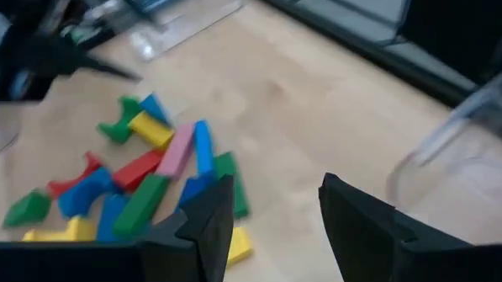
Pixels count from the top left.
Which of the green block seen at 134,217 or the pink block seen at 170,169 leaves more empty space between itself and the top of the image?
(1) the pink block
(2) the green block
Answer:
2
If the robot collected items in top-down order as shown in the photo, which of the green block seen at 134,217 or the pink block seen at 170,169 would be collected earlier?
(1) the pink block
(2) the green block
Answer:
1
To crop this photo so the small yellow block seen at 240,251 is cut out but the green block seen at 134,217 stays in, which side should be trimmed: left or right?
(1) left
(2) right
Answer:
2
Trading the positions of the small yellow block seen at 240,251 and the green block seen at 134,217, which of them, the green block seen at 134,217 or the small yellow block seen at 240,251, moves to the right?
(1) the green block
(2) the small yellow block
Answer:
1
